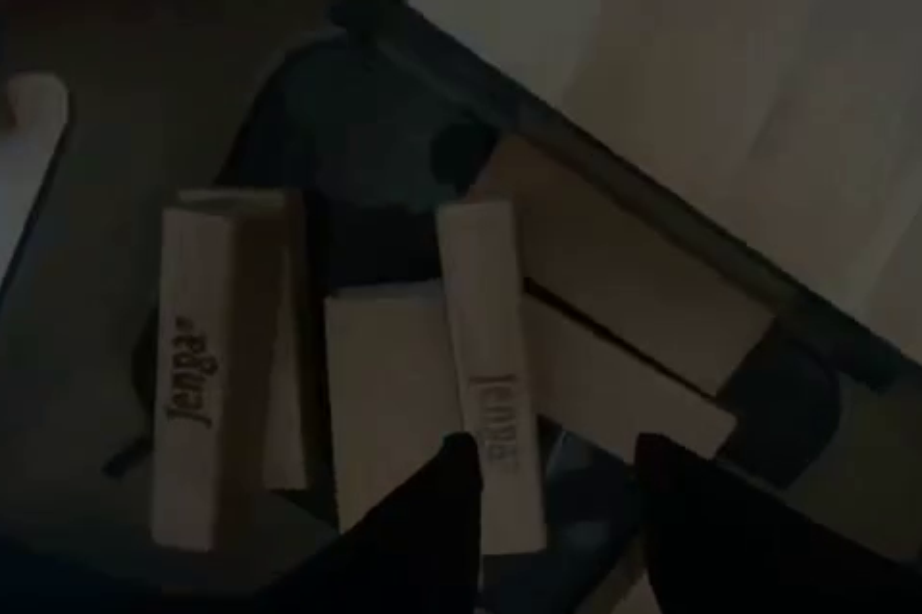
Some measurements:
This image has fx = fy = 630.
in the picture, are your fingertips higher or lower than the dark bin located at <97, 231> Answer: Lower
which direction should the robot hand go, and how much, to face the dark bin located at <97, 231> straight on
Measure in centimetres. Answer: 11.7 cm left; 3.0 cm up
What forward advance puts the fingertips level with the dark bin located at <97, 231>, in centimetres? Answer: Around 6.6 cm
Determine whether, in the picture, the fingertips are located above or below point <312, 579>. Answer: Above
